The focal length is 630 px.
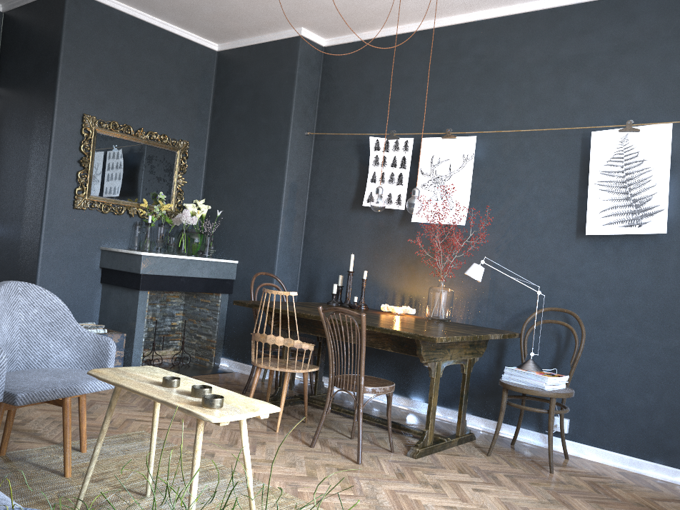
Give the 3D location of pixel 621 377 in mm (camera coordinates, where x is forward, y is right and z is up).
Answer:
(3888, 1734, -756)

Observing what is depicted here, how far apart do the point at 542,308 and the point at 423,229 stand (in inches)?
45.4

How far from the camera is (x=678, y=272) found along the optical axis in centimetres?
374

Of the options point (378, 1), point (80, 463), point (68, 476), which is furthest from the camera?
point (378, 1)

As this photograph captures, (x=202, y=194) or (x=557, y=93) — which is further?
(x=202, y=194)

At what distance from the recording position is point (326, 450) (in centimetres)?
354

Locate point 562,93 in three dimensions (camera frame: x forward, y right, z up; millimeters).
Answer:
(4266, 1493, 1085)

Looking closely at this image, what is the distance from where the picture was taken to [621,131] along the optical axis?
3917 millimetres

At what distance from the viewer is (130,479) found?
9.15ft

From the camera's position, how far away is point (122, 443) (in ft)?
10.8

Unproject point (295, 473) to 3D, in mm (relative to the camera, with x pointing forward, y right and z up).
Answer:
(3101, -220, -1079)

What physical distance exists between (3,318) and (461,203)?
9.91ft

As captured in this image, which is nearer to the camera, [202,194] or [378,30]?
[378,30]

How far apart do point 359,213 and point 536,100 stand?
65.1 inches

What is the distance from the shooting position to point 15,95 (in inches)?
213

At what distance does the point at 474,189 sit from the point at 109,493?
3.16 meters

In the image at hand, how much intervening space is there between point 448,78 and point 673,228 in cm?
197

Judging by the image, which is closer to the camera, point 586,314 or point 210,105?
point 586,314

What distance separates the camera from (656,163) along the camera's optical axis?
12.4 feet

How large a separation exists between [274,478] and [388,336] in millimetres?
1153

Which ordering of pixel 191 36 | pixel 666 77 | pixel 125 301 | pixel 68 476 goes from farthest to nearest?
pixel 191 36, pixel 125 301, pixel 666 77, pixel 68 476

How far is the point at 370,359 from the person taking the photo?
509 centimetres

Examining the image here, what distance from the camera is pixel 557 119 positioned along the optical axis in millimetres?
4275
